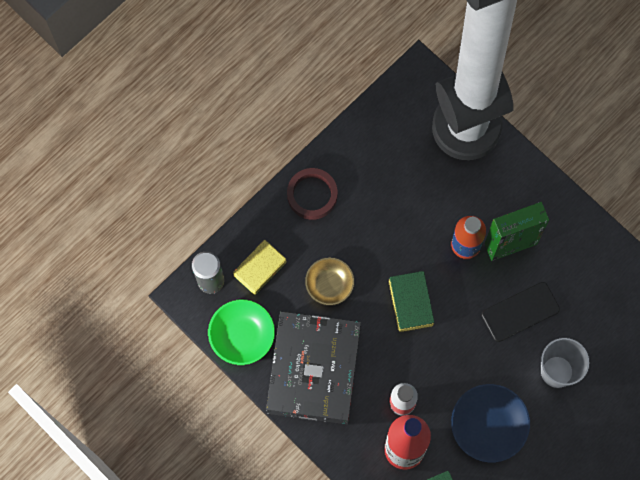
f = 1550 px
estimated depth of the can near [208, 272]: 293 cm
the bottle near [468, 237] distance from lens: 296 cm
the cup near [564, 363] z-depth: 301 cm
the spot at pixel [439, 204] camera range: 310 cm
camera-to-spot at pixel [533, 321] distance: 303 cm
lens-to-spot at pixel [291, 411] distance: 294 cm
